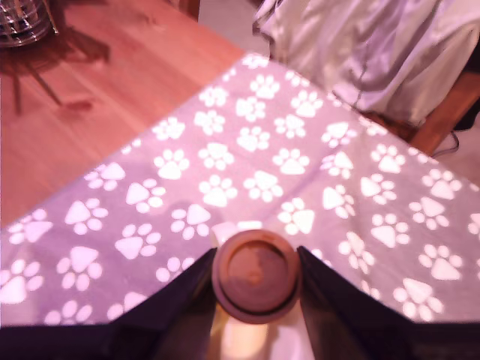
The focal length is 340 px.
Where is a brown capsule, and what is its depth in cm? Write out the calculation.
Location: (256, 275)
Edges: (256, 229), (256, 323)
Size in pixels = 323 - 229 = 94 px
True size ≈ 3.0 cm
Distance from the camera = focal length * true size / size in pixels = 340 * 3.0 / 94 = 10.9 cm
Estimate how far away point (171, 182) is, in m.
0.30
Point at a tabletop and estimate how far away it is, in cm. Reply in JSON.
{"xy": [247, 157], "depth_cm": 32.2}
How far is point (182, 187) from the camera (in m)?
0.30
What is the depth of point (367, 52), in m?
0.48
